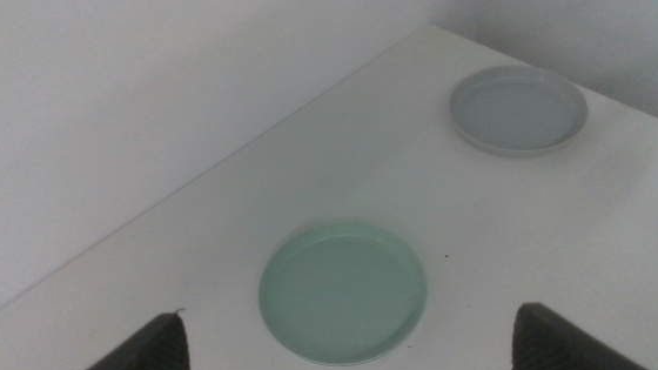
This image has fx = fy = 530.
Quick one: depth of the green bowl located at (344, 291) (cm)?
Looks like 60.5 cm.
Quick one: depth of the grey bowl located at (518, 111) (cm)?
Looks like 74.2 cm.
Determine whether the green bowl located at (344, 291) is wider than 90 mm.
Yes.
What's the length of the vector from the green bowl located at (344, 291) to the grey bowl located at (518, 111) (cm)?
36.4 cm or so.
